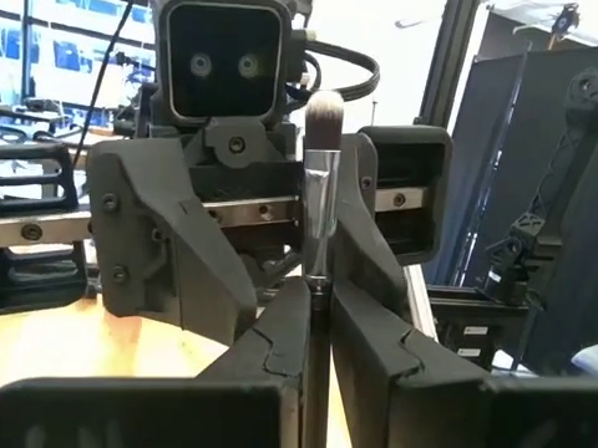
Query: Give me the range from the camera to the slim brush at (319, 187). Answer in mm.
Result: 96 millimeters.
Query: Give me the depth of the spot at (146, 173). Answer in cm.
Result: 12 centimeters.
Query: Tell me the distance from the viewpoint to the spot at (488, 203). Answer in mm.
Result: 2558 millimeters.
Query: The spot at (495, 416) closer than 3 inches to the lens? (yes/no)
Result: Yes.
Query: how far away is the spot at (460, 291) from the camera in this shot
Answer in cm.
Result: 72 centimeters.
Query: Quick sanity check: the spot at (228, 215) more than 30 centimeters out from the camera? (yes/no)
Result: No.
